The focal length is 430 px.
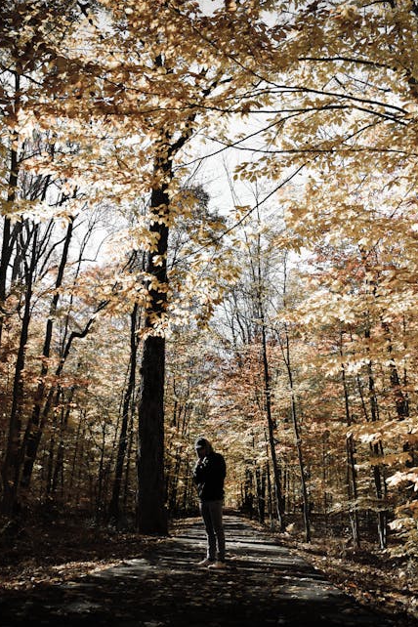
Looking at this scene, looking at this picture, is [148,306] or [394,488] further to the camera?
[394,488]

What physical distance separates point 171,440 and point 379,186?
1871cm

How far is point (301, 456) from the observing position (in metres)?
14.3

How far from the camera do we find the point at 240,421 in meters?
18.9

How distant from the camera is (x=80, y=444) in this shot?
24.6 meters

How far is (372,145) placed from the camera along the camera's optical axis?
6832mm

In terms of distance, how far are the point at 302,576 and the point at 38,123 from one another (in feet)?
21.3

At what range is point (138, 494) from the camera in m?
9.95

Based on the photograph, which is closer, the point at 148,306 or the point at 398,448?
the point at 148,306

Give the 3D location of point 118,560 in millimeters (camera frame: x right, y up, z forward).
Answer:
(-1359, -3706, 6359)

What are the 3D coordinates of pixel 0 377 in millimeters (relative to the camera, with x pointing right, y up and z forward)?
(-6897, -2115, 13927)

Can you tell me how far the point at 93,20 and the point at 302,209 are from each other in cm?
501

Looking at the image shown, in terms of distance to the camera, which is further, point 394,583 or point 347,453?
point 347,453

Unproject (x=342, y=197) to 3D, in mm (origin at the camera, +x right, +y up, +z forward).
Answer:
(1936, 1682, 6254)

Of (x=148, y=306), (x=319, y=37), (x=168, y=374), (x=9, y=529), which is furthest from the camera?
(x=168, y=374)

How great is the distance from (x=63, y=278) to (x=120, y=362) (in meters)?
5.00

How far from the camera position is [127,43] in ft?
17.9

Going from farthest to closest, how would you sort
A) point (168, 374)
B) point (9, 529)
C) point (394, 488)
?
point (168, 374)
point (394, 488)
point (9, 529)

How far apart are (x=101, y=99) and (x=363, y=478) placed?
18.6 metres

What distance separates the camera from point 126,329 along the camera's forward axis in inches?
779

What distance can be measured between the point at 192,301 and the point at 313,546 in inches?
392

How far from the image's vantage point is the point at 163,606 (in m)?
3.80

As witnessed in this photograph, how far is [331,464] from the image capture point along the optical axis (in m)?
18.7
